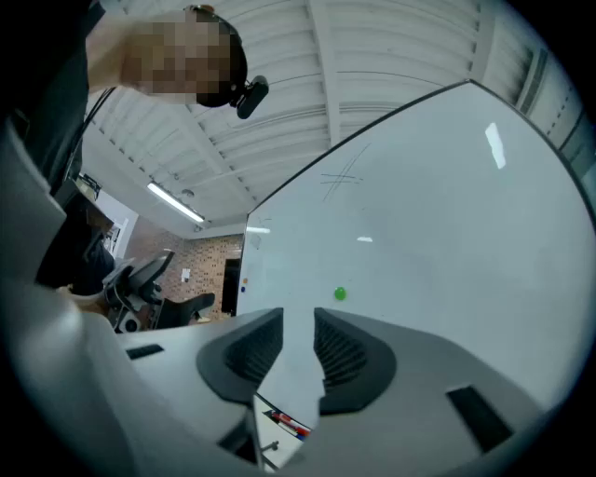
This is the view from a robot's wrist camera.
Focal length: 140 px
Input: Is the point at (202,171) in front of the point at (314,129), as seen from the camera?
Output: No
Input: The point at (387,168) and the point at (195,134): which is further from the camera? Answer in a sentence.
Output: Between the point at (387,168) and the point at (195,134), the more distant from the lens is the point at (195,134).
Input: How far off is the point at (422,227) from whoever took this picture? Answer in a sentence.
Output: The depth at the point at (422,227) is 218 mm.
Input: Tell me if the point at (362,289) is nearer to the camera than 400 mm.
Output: Yes
